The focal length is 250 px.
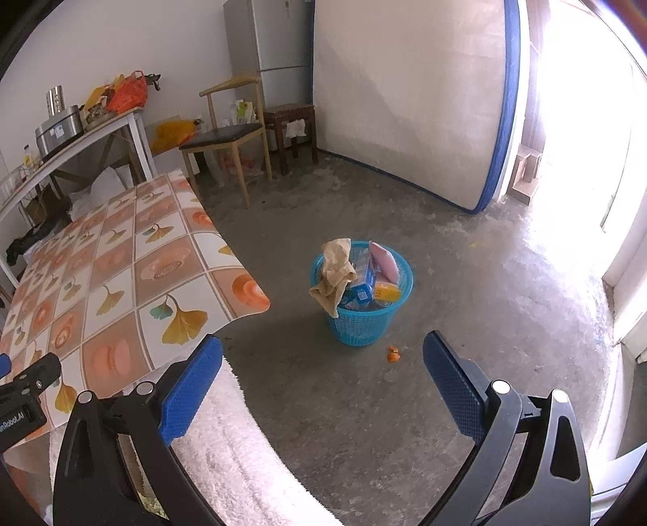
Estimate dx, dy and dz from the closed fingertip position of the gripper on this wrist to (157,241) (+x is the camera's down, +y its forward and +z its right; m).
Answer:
(-0.072, 0.182, -0.243)

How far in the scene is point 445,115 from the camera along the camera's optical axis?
0.97m

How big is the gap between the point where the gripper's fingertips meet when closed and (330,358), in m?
0.60

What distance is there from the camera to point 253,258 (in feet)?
3.33

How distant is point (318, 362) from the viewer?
676 mm

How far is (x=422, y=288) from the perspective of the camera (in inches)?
32.85

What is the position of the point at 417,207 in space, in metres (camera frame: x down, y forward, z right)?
(-0.306, 1.211, 0.505)

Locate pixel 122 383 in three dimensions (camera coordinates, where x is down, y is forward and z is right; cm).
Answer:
(10.5, 15.2, -17.8)

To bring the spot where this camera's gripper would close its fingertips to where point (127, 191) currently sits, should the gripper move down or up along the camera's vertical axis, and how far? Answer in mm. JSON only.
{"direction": "up", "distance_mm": 253}

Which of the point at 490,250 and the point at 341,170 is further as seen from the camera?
the point at 341,170

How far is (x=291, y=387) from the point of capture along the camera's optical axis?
62.4cm

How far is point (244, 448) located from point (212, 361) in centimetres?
20.3

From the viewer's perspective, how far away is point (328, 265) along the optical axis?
1.816ft

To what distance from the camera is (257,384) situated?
63.3 cm

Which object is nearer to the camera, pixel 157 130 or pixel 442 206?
pixel 442 206

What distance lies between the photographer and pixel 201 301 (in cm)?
22.1

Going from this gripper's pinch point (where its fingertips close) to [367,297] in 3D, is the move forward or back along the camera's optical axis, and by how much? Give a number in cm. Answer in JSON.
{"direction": "forward", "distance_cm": 39.0}

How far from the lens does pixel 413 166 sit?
4.192ft

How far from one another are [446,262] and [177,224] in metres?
0.93

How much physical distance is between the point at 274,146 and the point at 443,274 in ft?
4.66

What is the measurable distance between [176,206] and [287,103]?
1.56m

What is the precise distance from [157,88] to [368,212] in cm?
184.5

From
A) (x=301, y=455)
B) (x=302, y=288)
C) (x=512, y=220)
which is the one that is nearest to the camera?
(x=301, y=455)

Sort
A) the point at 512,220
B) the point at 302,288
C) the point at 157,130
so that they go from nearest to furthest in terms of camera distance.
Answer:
the point at 302,288 < the point at 512,220 < the point at 157,130

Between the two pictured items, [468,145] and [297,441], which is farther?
[468,145]

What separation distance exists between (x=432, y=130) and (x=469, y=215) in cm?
49.2

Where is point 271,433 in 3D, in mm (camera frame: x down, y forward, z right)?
(433, 530, -128)
